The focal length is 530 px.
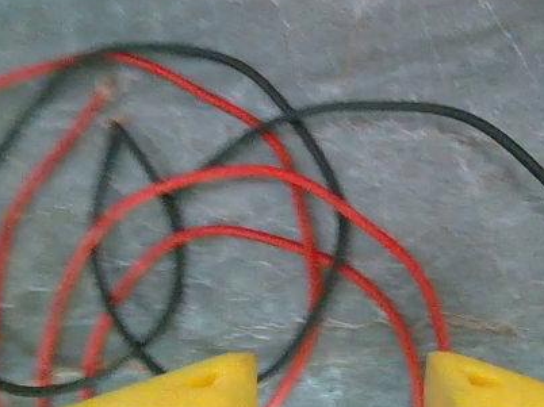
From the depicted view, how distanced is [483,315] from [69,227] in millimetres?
139

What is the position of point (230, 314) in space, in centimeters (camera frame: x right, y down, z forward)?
(-1.2, 3.4, 17.0)

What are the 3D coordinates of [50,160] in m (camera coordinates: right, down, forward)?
(-0.076, -0.015, 0.194)

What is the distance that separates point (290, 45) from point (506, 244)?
0.093 meters

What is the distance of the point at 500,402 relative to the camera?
7.0 cm

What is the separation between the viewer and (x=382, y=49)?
0.164 meters

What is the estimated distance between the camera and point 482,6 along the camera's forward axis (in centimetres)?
15.5

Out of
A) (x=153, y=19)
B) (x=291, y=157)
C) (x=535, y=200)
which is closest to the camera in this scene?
(x=535, y=200)

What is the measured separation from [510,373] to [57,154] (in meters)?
0.166

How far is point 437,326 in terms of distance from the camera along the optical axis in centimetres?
14.7

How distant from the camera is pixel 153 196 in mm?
182

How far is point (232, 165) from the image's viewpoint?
0.563ft

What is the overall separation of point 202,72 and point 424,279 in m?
0.100

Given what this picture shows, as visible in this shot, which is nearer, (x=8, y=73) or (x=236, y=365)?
(x=236, y=365)

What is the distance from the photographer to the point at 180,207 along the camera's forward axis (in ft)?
0.588

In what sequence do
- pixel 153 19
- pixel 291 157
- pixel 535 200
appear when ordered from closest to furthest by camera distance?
pixel 535 200
pixel 291 157
pixel 153 19

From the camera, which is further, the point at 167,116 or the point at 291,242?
the point at 167,116

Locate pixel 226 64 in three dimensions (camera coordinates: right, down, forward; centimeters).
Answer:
(-1.5, -4.7, 17.8)

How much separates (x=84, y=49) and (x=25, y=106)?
1.19 inches

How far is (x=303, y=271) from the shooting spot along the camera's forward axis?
16.4 centimetres

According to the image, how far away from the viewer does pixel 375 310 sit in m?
0.156

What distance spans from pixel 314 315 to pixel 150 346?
0.182ft
